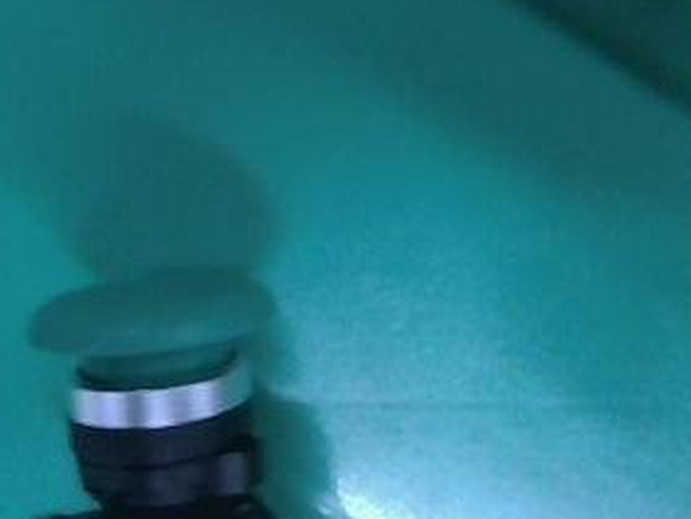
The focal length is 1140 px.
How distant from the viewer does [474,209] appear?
0.192 metres

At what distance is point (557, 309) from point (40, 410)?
0.094 m

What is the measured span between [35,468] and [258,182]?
68 millimetres

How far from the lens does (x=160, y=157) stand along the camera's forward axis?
19.5 cm

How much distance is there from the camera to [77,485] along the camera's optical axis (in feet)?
0.683

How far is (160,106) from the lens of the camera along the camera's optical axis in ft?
0.634

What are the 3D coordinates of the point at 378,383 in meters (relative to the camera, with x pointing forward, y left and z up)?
(0.200, -0.006, -0.022)

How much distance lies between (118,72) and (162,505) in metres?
0.073

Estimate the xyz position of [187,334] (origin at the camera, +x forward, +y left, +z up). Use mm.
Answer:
(201, 28, -13)

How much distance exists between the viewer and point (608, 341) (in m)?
0.194

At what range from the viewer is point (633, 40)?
0.605ft

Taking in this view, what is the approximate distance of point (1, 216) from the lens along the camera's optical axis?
0.199 metres

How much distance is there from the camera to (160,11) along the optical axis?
19.0 cm

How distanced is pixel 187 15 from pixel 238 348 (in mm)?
58

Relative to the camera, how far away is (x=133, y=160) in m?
0.195

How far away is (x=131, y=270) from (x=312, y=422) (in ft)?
0.137

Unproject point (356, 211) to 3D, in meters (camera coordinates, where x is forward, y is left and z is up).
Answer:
(0.194, -0.002, 0.008)

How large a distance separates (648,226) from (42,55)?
0.106 m
